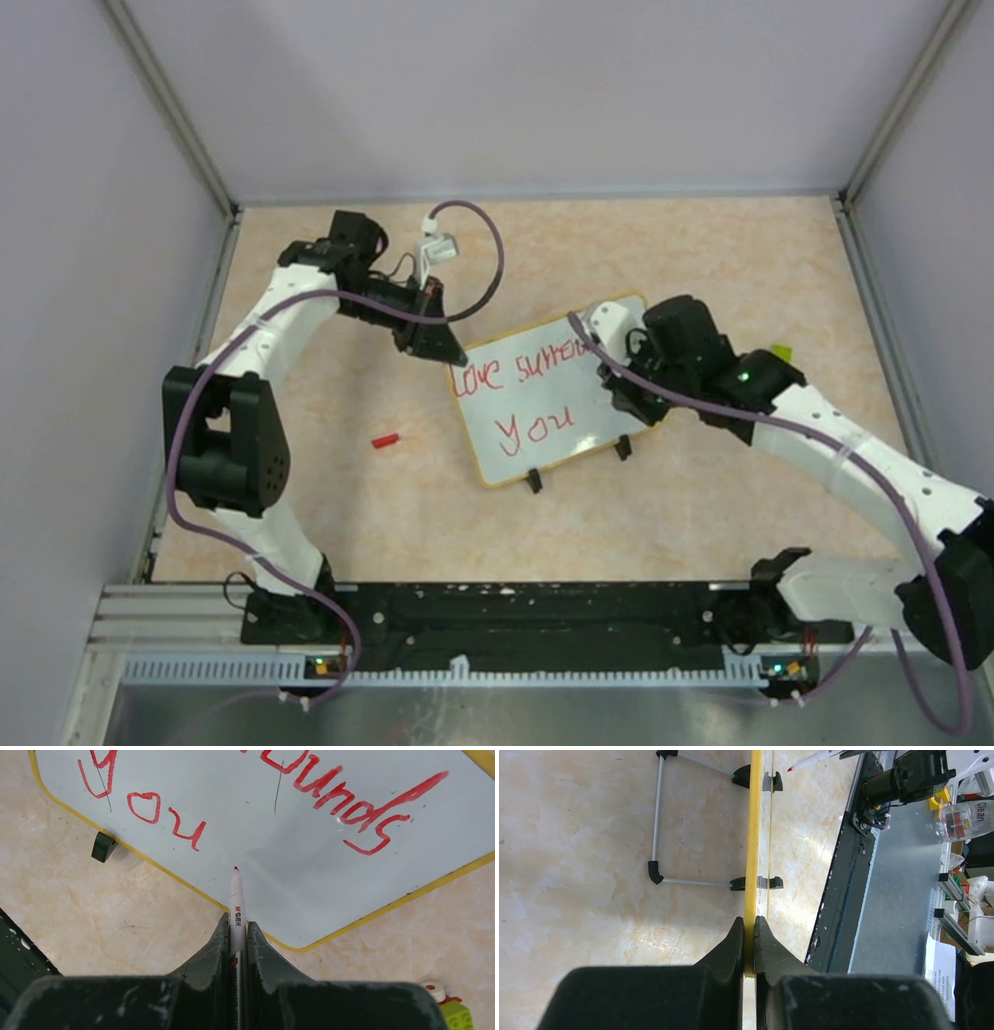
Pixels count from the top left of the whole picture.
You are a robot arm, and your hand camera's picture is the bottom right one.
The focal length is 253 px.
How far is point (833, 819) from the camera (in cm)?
48.3
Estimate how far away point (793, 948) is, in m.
0.41
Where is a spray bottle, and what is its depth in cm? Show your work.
Pixel: (966, 816)
Edge pixels: (962, 803), (969, 838)
Size in pixels = √((969 - 962)² + (838 - 803)²) = 36 px
Real size ≈ 11.2 cm
Distance = focal length · real size / size in pixels = 253 · 11.2 / 36 = 78.7 cm
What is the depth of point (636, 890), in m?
0.27
